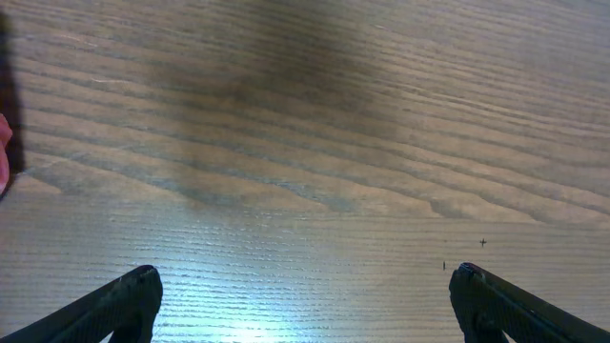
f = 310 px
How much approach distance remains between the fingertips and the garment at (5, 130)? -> About 8.6 cm, forward only.
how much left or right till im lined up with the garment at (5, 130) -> 16.1 cm left, roughly.
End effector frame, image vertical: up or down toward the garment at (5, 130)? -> I'd say up.
